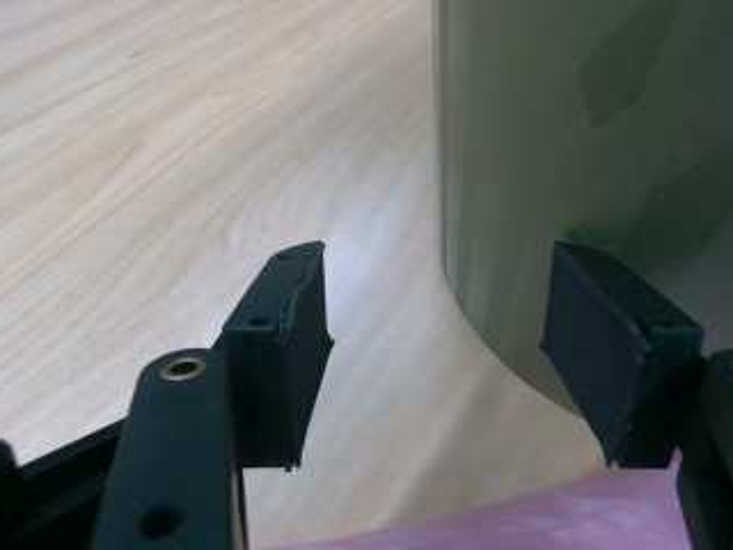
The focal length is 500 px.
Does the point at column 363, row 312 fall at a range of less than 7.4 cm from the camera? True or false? false
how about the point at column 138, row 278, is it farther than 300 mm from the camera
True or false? false
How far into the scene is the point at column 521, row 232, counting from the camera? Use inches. Around 4.3 in.
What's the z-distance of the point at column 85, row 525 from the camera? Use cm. Close to 6.6 cm.
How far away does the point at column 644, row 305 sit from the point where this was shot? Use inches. Estimated at 3.0 in.
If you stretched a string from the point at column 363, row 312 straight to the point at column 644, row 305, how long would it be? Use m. Approximately 0.110 m.
